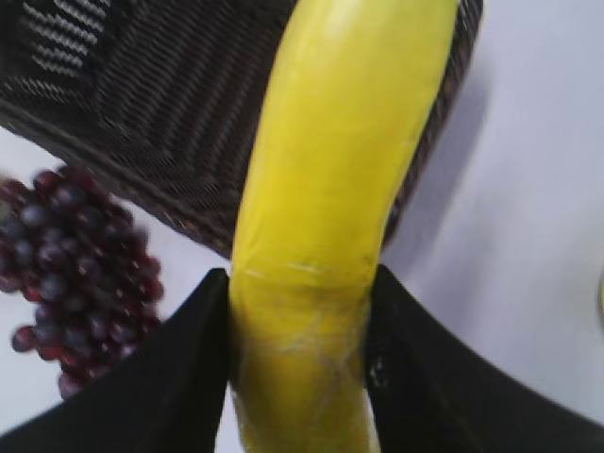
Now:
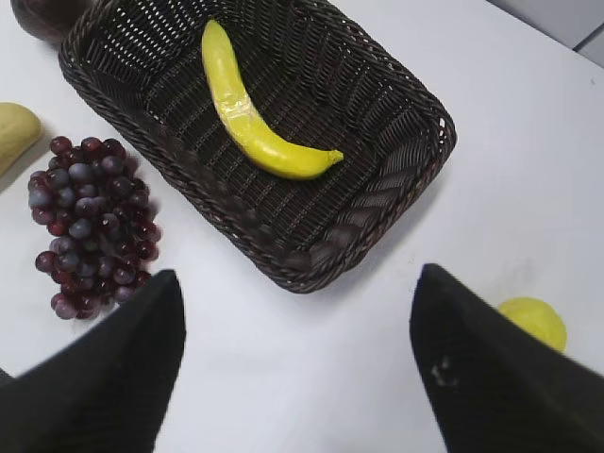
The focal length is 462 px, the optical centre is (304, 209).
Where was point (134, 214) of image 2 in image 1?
[119, 250]
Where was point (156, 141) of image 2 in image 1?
[91, 148]
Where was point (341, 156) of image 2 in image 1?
hidden
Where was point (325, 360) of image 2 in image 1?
hidden
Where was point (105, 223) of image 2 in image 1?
[82, 271]
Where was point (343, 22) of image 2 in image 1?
out of view
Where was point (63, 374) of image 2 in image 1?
on the gripper
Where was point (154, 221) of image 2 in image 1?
[146, 251]
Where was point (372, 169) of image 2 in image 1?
hidden
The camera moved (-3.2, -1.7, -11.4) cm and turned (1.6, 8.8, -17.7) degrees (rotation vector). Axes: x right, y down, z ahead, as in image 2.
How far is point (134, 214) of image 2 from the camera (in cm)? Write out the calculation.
Match in image 1: (119, 250)
Lens distortion: small
With the camera's turn undone = (119, 250) rotated by (-1.6, -8.8, 17.7) degrees = (25, 192)
Parallax in x = 25 − 134 = -109 px
Pixels from centre = 25 − 304 = -279 px
Depth = (focal length × move right − pixels from centre × move ahead) / parallax = (462 × (-3.2) − (-279) × (-11.4)) / (-109) = (-1478.4 − 3180.6) / (-109) = -4659 / (-109) = 42.7 cm
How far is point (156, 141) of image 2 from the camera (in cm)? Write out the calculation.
Match in image 1: (91, 148)
Lens distortion: small
With the camera's turn undone = (91, 148) rotated by (-1.6, -8.8, 17.7) degrees = (30, 78)
Parallax in x = 30 − 156 = -126 px
Pixels from centre = 30 − 304 = -274 px
Depth = (focal length × move right − pixels from centre × move ahead) / parallax = (462 × (-3.2) − (-274) × (-11.4)) / (-126) = (-1478.4 − 3123.6) / (-126) = -4602 / (-126) = 36.5 cm
